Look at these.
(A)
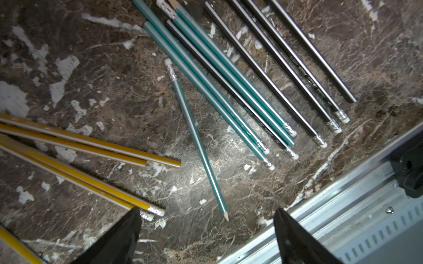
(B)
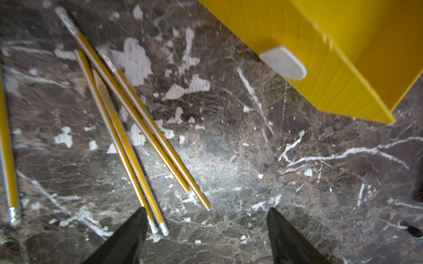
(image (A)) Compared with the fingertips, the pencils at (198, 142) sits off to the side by 1 centimeter left.
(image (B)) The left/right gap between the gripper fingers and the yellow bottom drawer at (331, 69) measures 9 centimeters right.
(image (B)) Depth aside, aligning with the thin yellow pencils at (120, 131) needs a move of 8 centimeters left and 2 centimeters up.
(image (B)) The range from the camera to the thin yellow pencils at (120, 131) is 14 centimeters.
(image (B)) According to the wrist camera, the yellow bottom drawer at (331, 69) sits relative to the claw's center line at 8 centimeters up.
